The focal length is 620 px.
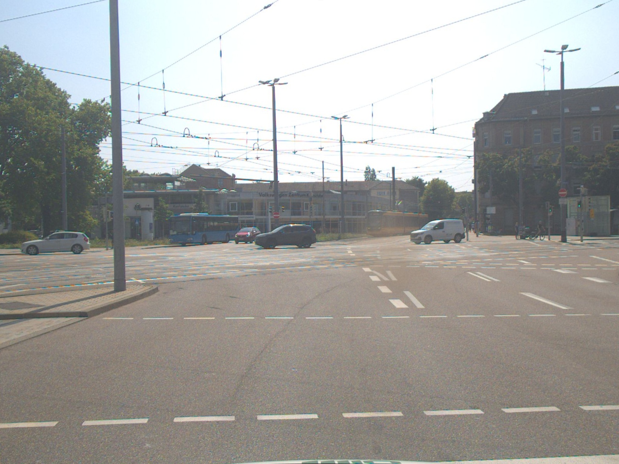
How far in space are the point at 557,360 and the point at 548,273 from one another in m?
13.9

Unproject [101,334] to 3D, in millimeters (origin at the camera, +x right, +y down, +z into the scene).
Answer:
(-3034, 1425, 9170)

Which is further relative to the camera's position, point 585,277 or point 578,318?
point 585,277

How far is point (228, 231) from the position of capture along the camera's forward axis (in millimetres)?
69257

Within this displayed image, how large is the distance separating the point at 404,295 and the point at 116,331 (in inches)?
291

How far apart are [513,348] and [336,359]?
245cm

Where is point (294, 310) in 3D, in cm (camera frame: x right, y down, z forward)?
(-28, 144, 1195)

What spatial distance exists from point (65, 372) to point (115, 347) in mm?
1343

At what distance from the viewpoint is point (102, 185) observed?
7856 cm

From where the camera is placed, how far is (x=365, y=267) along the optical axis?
22.8m

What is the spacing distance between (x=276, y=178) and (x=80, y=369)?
160ft

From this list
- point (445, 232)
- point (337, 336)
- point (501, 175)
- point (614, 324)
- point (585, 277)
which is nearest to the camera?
point (337, 336)

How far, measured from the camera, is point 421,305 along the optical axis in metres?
12.8

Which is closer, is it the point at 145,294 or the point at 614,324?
the point at 614,324

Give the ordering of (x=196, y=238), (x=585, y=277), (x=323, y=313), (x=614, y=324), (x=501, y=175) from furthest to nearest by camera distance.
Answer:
(x=501, y=175), (x=196, y=238), (x=585, y=277), (x=323, y=313), (x=614, y=324)

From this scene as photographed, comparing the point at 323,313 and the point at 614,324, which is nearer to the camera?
the point at 614,324

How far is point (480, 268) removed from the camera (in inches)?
889

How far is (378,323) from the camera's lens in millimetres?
10331

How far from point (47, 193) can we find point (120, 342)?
2600 inches

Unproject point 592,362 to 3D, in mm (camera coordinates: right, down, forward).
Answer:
(3296, 1456, 7250)

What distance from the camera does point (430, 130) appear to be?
1141 inches

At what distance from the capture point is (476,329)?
384 inches

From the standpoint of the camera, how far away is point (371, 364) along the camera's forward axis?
7.17 m
